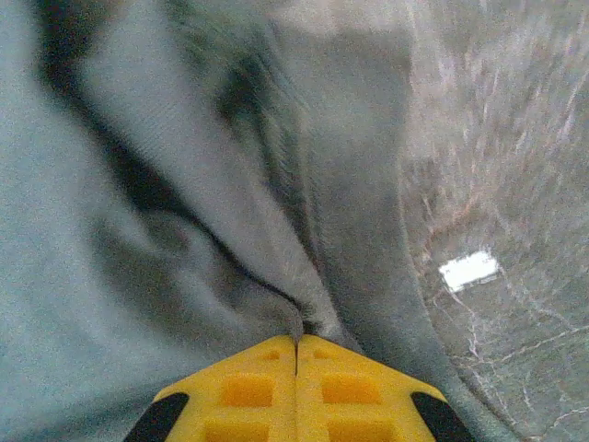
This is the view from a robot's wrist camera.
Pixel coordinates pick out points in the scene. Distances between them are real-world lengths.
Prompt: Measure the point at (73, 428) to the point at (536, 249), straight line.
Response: That's roughly 167 millimetres.

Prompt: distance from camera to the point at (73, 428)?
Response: Depth: 132 millimetres.

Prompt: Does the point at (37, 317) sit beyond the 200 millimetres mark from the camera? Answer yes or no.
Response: No.

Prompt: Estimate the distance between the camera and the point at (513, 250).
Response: Around 98 millimetres.

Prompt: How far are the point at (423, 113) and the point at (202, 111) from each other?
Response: ~57 millimetres

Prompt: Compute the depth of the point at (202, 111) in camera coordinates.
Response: That's 95 millimetres.

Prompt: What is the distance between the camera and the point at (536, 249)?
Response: The point at (536, 249) sits about 97 millimetres away.

